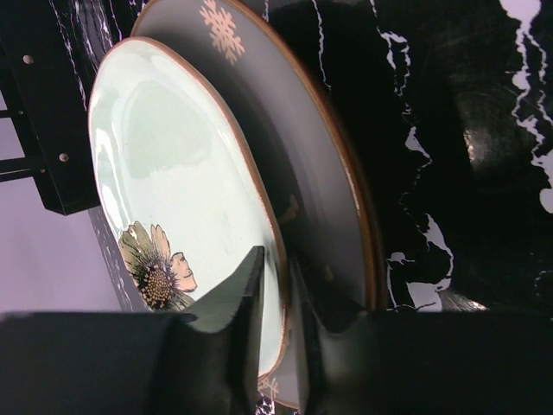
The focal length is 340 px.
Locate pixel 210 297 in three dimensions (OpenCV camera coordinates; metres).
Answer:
(-0.018, 0.023, 0.090)

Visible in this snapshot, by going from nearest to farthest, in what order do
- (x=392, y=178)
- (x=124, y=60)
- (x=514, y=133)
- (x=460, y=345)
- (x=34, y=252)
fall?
(x=460, y=345) → (x=514, y=133) → (x=392, y=178) → (x=124, y=60) → (x=34, y=252)

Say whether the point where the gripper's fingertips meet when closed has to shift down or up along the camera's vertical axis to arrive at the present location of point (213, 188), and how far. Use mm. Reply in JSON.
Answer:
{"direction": "up", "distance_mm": 31}

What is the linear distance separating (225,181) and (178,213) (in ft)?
0.197

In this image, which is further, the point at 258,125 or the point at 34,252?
the point at 34,252

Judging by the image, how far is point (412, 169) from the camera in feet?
0.398

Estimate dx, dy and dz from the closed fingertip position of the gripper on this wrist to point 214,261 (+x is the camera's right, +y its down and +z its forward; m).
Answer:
(-0.037, 0.010, 0.051)

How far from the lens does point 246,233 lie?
6.51 inches

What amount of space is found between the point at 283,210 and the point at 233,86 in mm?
54

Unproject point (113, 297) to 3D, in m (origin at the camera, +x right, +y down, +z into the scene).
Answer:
(-0.374, 0.195, 0.755)

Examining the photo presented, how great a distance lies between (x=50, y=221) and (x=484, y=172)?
0.779m

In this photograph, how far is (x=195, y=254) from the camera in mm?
213

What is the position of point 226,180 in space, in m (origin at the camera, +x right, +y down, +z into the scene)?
(-0.026, -0.015, 0.164)

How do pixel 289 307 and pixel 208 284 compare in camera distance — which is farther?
pixel 208 284

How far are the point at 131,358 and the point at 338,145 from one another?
0.288ft

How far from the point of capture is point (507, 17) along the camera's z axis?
8.8 cm

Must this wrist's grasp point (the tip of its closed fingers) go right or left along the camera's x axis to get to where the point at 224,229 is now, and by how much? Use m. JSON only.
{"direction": "left", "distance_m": 0.028}

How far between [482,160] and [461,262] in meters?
0.036

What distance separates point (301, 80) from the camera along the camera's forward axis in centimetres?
10.9

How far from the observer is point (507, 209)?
102mm

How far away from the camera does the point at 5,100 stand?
519mm

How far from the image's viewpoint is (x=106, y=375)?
30 mm

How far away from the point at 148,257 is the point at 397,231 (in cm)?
18.1

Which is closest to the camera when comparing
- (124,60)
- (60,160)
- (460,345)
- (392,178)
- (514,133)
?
(460,345)

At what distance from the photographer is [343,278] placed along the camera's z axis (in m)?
0.117

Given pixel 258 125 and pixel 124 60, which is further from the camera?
pixel 124 60

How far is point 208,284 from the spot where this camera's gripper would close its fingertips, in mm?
83
